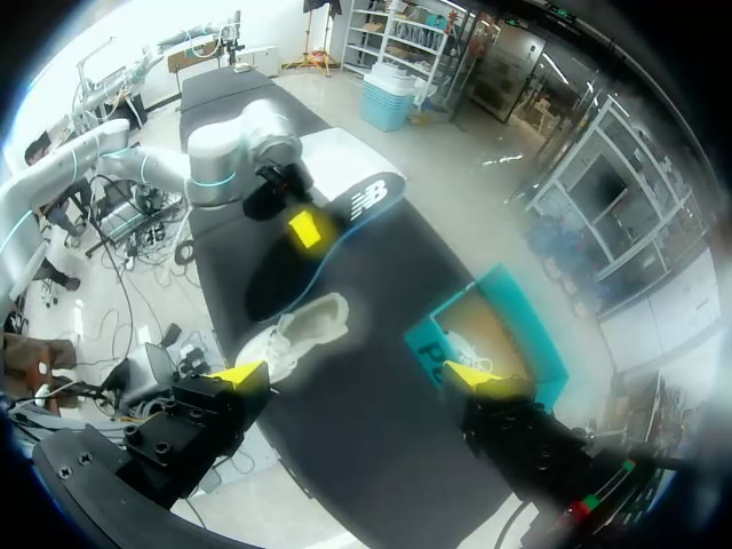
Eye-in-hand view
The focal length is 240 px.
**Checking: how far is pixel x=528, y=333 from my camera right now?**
about 1.8 feet

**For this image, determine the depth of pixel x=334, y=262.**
about 2.1 feet

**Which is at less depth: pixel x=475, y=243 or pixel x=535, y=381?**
pixel x=535, y=381

